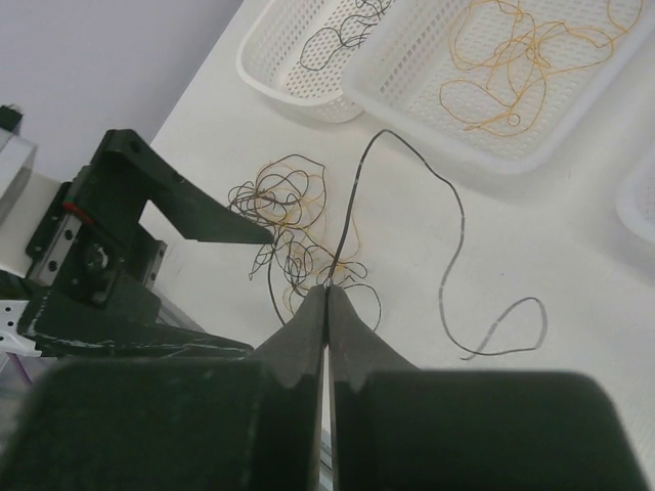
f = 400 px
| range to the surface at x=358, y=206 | 54.5 cm |
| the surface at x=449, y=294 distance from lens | 46.2 cm |
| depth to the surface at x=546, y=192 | 45.4 cm |
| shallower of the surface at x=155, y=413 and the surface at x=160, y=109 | the surface at x=155, y=413 |
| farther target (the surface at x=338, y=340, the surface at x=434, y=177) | the surface at x=434, y=177 |
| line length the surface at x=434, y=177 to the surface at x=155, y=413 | 51.7 cm |
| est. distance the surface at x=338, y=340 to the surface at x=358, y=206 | 46.2 cm |
